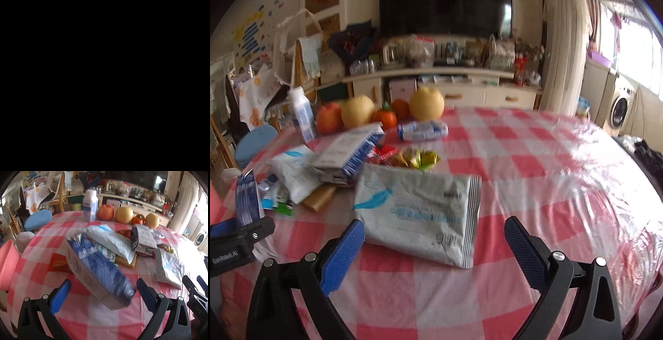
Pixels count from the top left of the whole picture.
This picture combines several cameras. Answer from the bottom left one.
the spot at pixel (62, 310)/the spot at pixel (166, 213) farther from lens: The spot at pixel (166, 213).
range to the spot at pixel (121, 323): 107mm.
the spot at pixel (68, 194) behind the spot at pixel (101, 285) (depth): 935mm.
